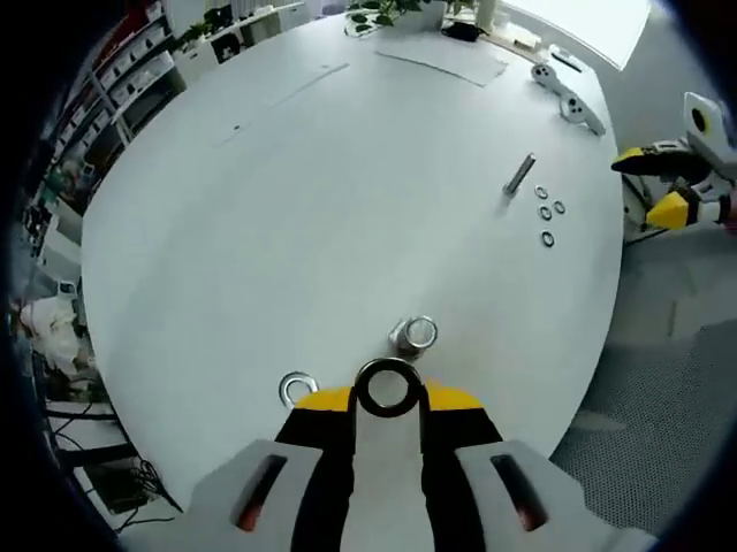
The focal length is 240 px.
The distance separating the washer located at (387, 390) and the threaded stud located at (413, 334) is roughly 0.081 metres.
Depth comparison of the washer located at (387, 390) and the threaded stud located at (413, 334): the farther is the washer.
Of the point at (434, 207) and the point at (524, 102), the one in front from the camera's view is the point at (434, 207).
From the viewpoint of this photo, the point at (233, 436) is 0.165 metres away.
The point at (523, 398) and the point at (496, 155) sit about 0.277 metres from each other.
In camera coordinates, the point at (509, 301) has a depth of 0.202 metres.
